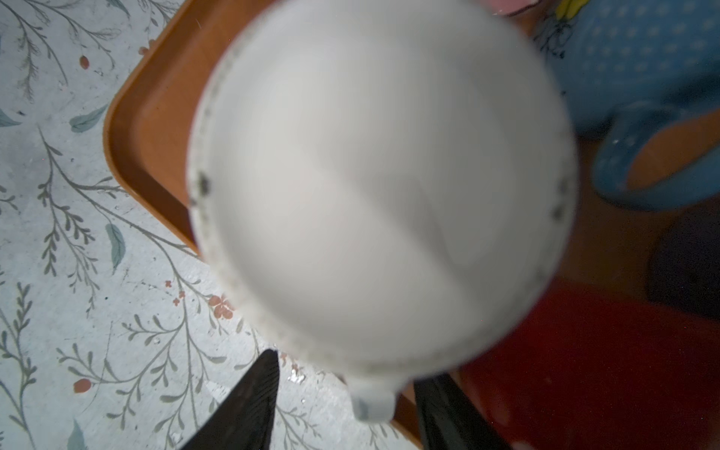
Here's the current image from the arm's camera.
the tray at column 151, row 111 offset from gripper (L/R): 11 centimeters to the left
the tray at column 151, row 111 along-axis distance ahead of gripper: 10 centimeters
